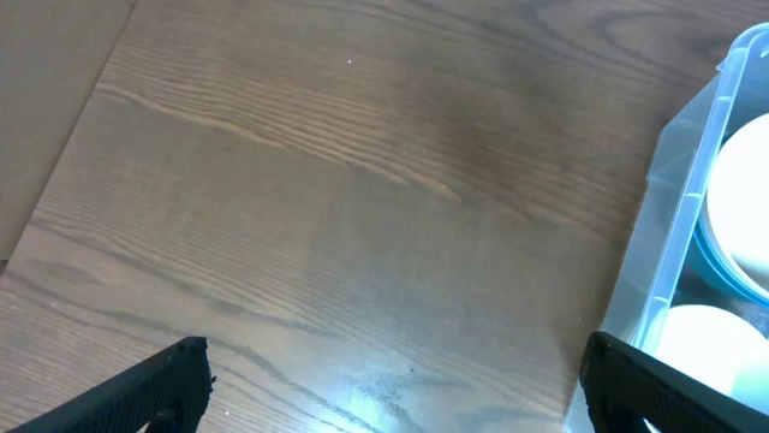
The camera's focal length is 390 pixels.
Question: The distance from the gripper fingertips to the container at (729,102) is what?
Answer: The distance separating the container at (729,102) from the fingertips is 32.9 cm.

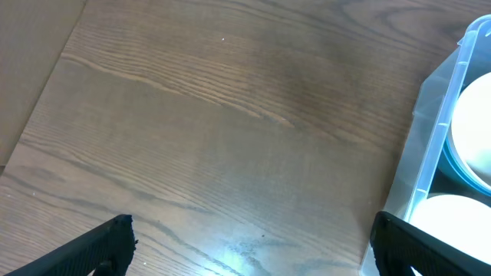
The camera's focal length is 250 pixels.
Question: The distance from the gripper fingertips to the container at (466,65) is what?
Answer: The distance separating the container at (466,65) from the fingertips is 32.9 cm.

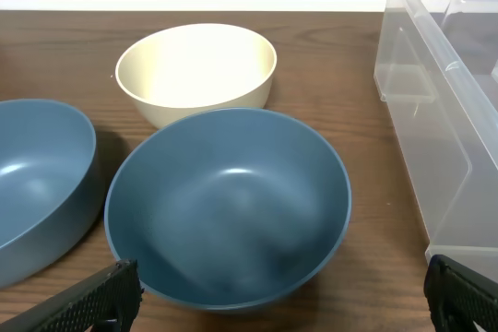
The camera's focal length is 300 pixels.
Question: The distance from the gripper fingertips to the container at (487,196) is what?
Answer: The distance separating the container at (487,196) from the fingertips is 13.4 cm.

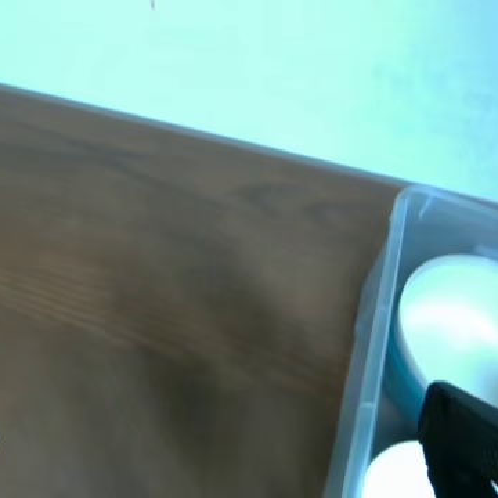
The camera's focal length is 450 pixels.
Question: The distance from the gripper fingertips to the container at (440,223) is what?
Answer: The distance separating the container at (440,223) from the fingertips is 42.5 cm.

